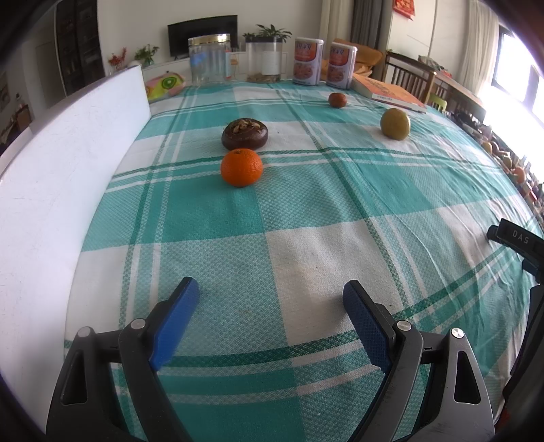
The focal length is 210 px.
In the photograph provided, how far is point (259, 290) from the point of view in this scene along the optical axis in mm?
118

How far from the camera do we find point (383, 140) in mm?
244

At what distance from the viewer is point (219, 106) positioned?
292mm

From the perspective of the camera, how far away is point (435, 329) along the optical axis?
0.10m

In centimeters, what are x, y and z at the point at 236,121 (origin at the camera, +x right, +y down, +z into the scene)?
(-3.4, -10.8, 19.9)

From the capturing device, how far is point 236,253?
0.13 m

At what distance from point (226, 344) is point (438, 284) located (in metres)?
0.15

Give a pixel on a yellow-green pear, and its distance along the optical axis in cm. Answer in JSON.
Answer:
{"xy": [395, 123], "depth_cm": 23.5}

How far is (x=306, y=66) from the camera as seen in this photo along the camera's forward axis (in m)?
0.36

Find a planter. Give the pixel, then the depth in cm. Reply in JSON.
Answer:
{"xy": [265, 57], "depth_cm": 35.1}

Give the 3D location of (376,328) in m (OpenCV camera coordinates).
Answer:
(0.044, 0.042, 0.070)

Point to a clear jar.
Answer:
(210, 60)

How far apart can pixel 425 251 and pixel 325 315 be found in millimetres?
104

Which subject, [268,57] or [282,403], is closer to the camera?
[282,403]

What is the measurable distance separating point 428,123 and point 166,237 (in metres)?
0.56

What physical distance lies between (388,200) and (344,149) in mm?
82

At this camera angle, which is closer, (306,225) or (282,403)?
(282,403)

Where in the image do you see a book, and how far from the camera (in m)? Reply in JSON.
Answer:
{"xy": [387, 91], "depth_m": 0.391}

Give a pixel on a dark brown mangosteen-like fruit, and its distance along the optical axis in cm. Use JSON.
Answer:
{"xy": [244, 134], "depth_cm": 19.1}

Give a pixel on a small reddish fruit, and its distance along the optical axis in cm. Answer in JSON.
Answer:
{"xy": [337, 100], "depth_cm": 29.8}

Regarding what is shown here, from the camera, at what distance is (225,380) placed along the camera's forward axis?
85 millimetres

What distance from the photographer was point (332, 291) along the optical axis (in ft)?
0.39

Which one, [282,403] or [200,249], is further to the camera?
[200,249]
